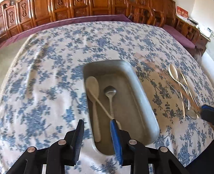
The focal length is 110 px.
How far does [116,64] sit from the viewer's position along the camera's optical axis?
27.4 centimetres

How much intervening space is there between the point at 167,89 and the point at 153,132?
16.9cm

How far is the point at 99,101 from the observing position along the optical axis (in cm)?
23.7

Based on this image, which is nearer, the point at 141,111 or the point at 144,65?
the point at 141,111

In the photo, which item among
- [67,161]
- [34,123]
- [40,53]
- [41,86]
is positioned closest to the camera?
[67,161]

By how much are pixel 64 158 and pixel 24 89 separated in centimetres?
30.5

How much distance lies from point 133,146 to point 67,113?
0.193m

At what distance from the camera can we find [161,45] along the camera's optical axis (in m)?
0.469

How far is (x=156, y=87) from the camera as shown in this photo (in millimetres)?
294

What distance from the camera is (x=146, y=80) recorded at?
0.304m

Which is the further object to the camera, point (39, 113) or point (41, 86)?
point (41, 86)

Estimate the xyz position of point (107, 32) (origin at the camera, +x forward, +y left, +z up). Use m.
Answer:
(0.481, -0.009, 0.273)

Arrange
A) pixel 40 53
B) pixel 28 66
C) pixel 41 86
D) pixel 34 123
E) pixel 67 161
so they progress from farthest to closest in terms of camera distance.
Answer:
pixel 40 53, pixel 28 66, pixel 41 86, pixel 34 123, pixel 67 161

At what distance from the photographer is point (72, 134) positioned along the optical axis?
87mm

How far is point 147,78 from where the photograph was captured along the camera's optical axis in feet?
1.016

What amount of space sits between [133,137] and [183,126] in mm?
159

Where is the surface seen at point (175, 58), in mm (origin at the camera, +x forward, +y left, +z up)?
(413, -328, 143)

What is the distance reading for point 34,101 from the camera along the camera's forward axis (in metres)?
0.234

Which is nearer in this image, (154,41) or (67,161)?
(67,161)

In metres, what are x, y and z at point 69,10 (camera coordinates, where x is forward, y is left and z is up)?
(0.936, 0.401, 0.910)

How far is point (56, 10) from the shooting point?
0.882 m

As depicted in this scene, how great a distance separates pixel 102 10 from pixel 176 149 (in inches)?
54.20

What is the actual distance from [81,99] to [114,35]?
0.370 meters
